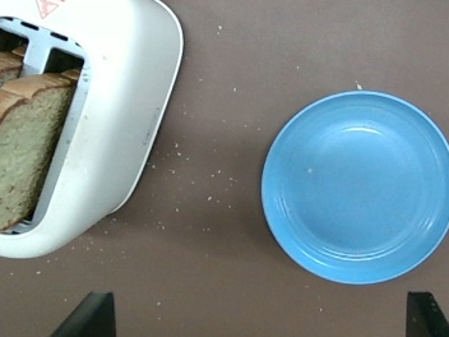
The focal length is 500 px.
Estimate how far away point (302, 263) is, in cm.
50.3
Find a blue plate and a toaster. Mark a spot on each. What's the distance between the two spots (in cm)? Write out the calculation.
Blue plate: at (361, 185), depth: about 51.5 cm
Toaster: at (78, 17), depth: about 34.2 cm
Gap in the image plane: about 26.2 cm
Depth gap = 51.5 - 34.2 = 17.3 cm
Total distance = sqrt(gap in the image plane^2 + depth gap^2) = sqrt(26.2^2 + 17.3^2) = 31.4 cm
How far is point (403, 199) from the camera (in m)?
0.52
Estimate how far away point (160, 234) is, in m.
0.52
